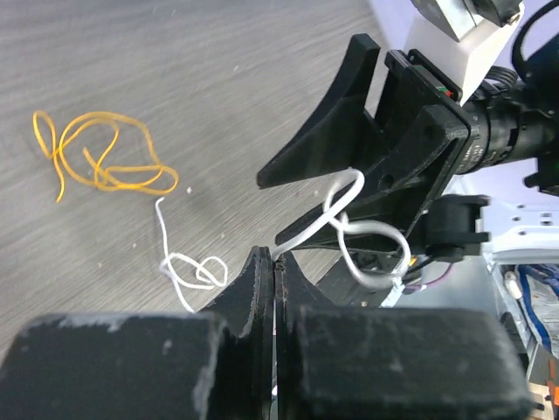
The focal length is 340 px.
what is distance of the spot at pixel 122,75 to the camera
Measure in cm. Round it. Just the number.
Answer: 34
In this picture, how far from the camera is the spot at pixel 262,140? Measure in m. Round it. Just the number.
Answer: 0.44
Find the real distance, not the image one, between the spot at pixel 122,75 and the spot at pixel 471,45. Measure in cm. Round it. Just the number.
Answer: 31
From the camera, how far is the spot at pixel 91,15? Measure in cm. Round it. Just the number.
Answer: 33
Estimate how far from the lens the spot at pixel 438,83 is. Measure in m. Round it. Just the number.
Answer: 0.18
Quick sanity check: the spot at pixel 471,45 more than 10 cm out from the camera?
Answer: Yes
